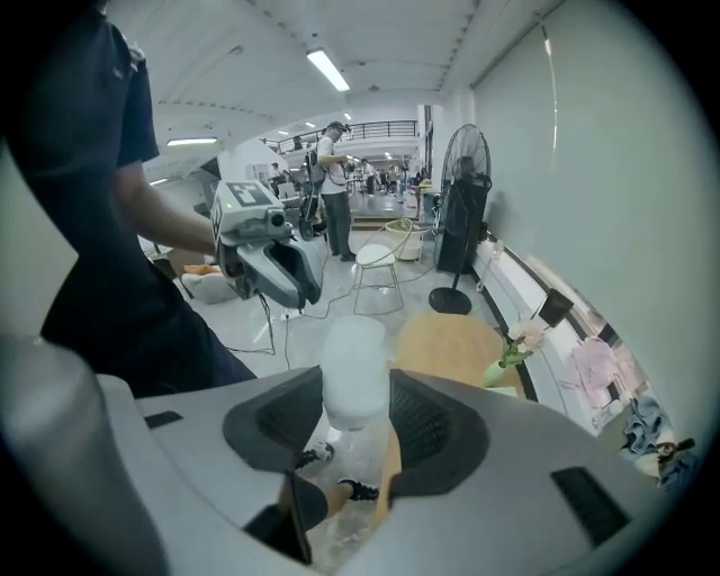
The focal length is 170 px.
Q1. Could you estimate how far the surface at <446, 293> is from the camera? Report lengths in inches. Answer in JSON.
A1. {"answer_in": 62.0}

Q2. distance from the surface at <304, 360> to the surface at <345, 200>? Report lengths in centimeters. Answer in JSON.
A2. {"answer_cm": 183.4}

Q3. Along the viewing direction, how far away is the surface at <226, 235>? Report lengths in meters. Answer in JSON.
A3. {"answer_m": 0.178}

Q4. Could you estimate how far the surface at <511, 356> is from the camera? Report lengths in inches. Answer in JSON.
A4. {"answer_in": 15.1}

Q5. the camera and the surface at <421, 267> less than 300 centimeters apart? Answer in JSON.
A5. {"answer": true}

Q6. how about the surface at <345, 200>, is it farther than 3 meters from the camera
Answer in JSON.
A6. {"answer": false}

